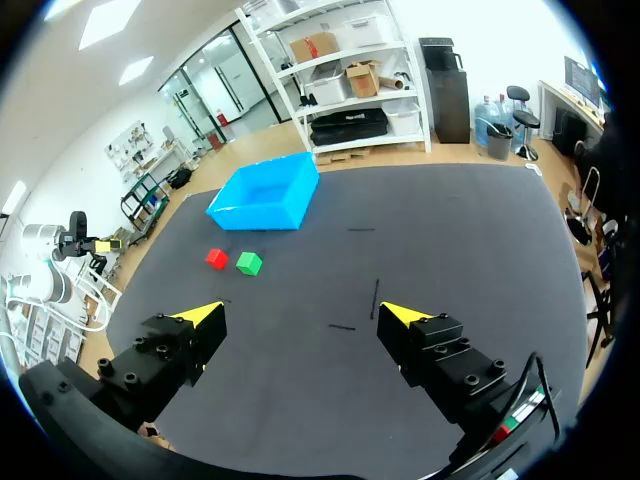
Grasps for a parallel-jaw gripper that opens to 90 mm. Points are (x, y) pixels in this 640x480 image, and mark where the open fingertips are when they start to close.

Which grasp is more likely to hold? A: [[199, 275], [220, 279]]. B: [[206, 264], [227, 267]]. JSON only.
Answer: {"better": "B", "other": "misses"}

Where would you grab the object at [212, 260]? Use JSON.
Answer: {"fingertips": [[213, 275], [224, 249]]}

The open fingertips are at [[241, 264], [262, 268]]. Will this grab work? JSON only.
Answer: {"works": true}

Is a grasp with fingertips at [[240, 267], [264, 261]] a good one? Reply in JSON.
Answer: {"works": true}

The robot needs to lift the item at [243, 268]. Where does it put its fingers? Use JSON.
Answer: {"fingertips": [[240, 284], [261, 249]]}

